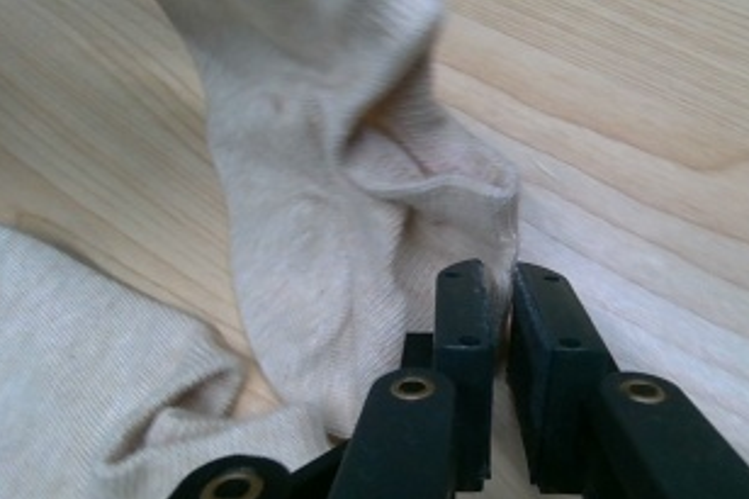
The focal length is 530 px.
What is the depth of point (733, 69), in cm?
13.6
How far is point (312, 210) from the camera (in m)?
0.12
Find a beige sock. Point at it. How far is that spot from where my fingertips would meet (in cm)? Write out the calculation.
Where the fingertips would meet: pixel (495, 320), depth ≈ 11.2 cm
Beige sock: pixel (370, 193), depth ≈ 11.4 cm
Ahead = object depth - fingertip depth = 11.4 - 11.2 = 0.2 cm
Right of the fingertips ≈ -2.7 cm
Down from the fingertips ≈ -2.7 cm
Total distance = √(ahead² + right² + down²) = √(0.2² + (-2.7)² + (-2.7)²) = 3.8 cm
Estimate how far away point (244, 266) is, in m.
0.12
